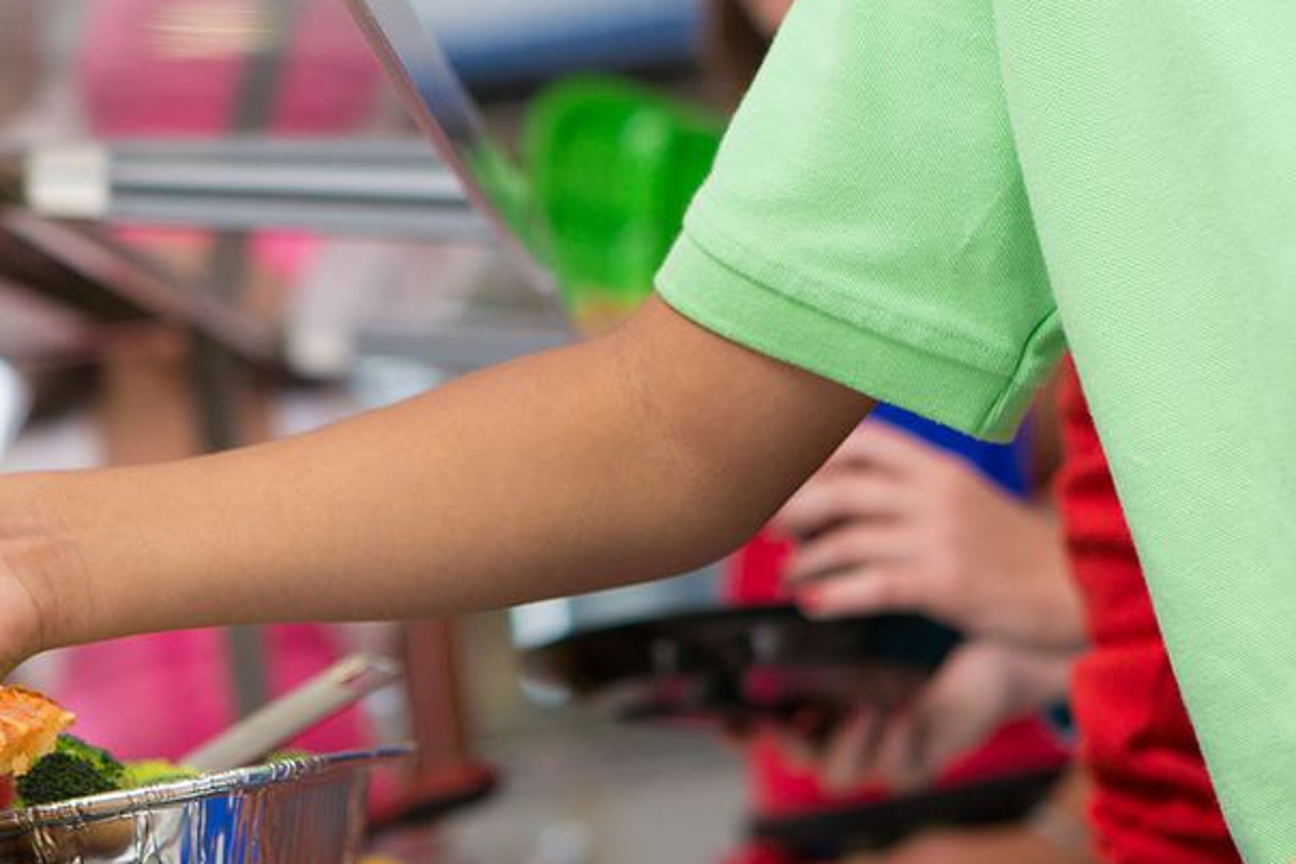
Prompt: The metal tray near (185,826) or the red sleeve near (1136,740), which one's closer?
Response: the metal tray

Prompt: Which one is more in the foreground, the short sleeve near (885,151) or the black tray near (741,663)?
Response: the short sleeve

